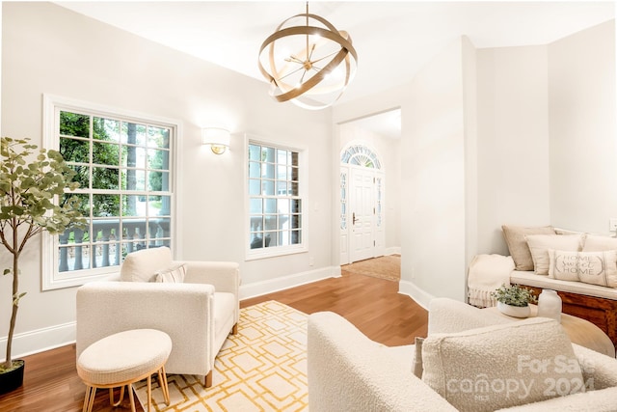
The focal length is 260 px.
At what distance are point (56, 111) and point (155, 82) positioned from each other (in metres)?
0.90

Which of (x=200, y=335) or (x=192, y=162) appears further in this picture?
(x=192, y=162)

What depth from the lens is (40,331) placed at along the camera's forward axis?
2.18 meters

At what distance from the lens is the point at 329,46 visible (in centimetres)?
280

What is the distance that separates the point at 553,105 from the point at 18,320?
18.3 ft

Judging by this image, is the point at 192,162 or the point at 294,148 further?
the point at 294,148

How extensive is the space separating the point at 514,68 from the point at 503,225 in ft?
5.91

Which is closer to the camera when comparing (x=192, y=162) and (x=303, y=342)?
(x=303, y=342)

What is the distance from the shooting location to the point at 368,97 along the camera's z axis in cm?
406

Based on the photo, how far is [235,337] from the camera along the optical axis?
2387 millimetres

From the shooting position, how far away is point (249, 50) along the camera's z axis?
9.64 feet

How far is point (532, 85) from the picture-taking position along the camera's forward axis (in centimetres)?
294

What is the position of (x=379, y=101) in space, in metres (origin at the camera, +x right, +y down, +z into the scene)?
(1.08, -1.59, 3.94)

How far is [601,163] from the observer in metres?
2.57

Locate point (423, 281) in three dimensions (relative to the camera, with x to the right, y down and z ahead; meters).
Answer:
(1.45, 0.95, 3.26)

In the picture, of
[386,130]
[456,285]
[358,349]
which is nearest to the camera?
[358,349]

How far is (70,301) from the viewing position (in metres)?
2.32

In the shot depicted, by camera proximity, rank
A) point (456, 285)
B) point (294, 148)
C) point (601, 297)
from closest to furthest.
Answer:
point (601, 297)
point (456, 285)
point (294, 148)

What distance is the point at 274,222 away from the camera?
393 cm

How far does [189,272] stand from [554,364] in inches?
95.0

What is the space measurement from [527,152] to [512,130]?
0.31 meters

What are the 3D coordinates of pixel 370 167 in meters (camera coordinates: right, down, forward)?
(1.49, -0.92, 6.19)

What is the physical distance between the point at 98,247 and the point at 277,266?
6.81 ft
